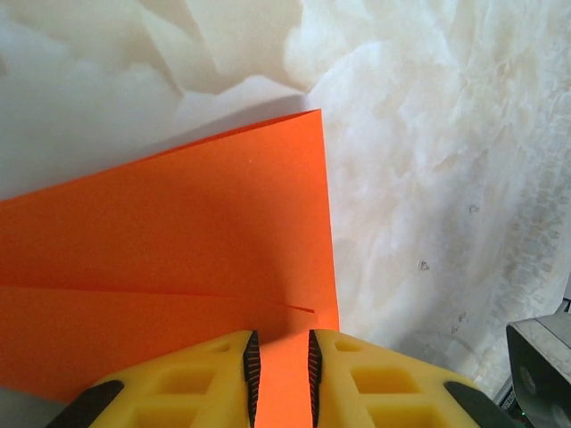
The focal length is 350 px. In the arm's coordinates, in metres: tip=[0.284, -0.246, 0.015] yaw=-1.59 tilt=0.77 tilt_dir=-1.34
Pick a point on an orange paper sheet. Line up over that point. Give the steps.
Orange paper sheet: at (177, 235)
Spot straight below the gripper: (272, 338)
Offset right in the image ≈ -0.026 m
Offset up in the image ≈ 0.036 m
Image right, in the arm's axes = (cos(yaw), sin(yaw)) = (cos(-1.59), sin(-1.59)) = (-0.019, -1.000)
Image up, in the arm's axes = (-sin(yaw), cos(yaw)) = (1.000, -0.019)
Move = offset right × image right + offset up × image up = -0.026 × (-0.019, -1.000) + 0.036 × (1.000, -0.019) = (0.036, 0.025) m
Goal = tip + move = (0.284, -0.246) + (0.036, 0.025) = (0.320, -0.221) m
Distance to move = √(0.036² + 0.025²) = 0.044 m
Lined up already (within 0.02 m)? 0.044 ≥ 0.02, so no
